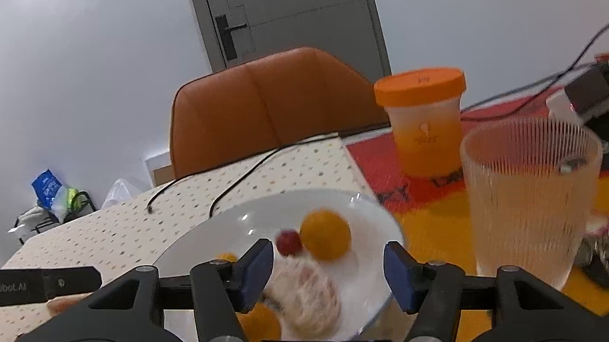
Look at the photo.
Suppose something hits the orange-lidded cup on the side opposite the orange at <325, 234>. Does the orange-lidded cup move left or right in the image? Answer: left
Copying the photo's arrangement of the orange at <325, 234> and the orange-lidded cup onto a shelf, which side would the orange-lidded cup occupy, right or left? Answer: right
